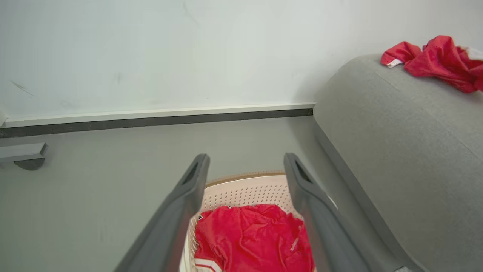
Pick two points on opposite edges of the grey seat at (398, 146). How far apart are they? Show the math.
Actual size ≈ 47.7 cm
Edges: (398, 65), (398, 258)
Size in the image = 258 − 65 = 193 px
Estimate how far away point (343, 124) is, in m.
0.521
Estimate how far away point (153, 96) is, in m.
0.600
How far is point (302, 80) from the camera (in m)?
0.693
